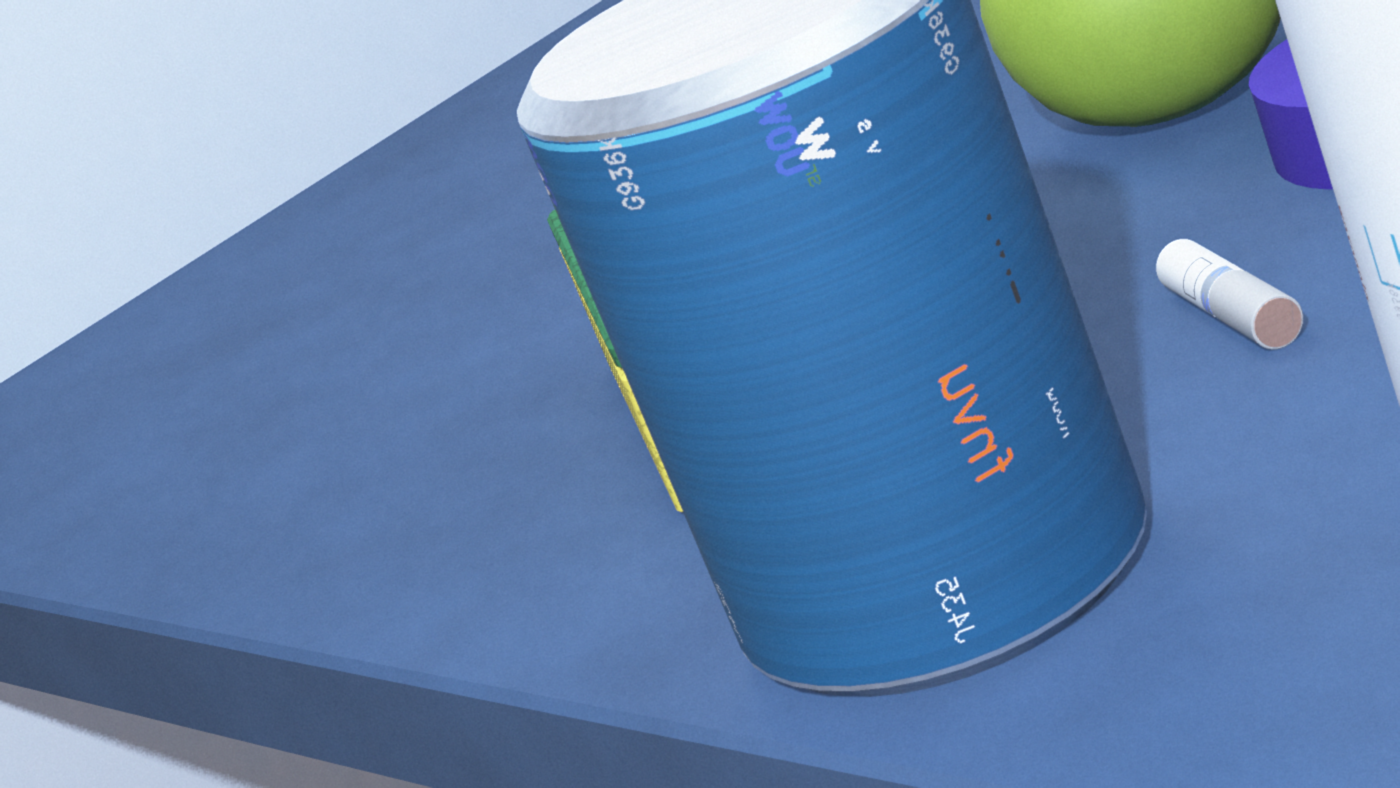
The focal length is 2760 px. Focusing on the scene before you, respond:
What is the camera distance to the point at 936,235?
0.42m

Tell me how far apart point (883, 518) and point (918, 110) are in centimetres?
6.5

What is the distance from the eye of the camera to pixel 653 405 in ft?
1.46

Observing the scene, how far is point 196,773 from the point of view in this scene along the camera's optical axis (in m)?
0.85

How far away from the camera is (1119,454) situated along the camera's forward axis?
458mm

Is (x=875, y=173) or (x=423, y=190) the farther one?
(x=423, y=190)

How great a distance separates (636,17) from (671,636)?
0.380 feet

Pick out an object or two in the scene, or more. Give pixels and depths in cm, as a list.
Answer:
- battery (1230, 294): 52.0 cm

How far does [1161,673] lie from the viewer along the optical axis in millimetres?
428

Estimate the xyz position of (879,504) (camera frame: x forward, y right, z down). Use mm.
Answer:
(432, 28, 17)

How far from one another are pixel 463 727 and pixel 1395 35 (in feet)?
0.80

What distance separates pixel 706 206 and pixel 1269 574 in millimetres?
110

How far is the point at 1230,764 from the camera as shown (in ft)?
1.31

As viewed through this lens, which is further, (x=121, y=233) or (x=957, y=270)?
(x=121, y=233)

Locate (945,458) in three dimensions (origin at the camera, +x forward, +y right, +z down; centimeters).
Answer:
(43.0, 3.8, 1.0)

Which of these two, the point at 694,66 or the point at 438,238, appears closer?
the point at 694,66

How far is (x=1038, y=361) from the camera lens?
0.44 m

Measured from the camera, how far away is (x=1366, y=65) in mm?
354
